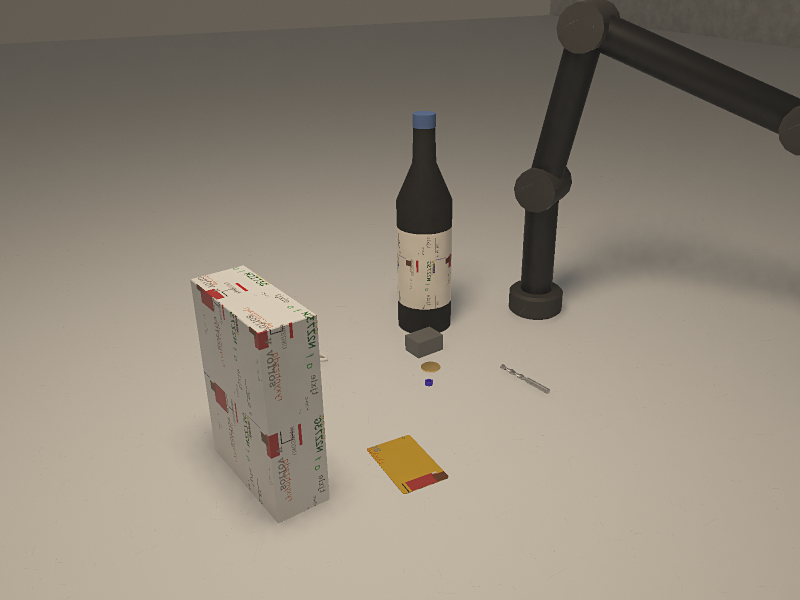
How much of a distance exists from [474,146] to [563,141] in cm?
106.9

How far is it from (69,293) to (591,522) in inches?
35.09

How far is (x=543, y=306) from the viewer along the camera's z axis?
1.076m

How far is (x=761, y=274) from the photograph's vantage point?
1226mm

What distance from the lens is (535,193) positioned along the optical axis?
101.5 centimetres

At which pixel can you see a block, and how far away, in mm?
[424,342], 989 mm

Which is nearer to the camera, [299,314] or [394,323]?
[299,314]

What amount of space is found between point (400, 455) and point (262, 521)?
16.5 centimetres

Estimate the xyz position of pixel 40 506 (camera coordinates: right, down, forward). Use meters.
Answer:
(-0.355, 0.204, 0.740)

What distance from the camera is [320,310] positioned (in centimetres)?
112.9

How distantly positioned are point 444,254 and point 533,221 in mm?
138

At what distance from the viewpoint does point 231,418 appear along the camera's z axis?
0.741 metres

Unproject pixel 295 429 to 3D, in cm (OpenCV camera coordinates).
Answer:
(-9.6, 11.8, 68.5)

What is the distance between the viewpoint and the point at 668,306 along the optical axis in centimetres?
112.4

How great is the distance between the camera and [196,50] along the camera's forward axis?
4045 millimetres

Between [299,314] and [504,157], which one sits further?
[504,157]

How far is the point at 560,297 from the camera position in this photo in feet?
3.570

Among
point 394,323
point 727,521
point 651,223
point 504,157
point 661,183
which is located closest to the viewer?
point 727,521
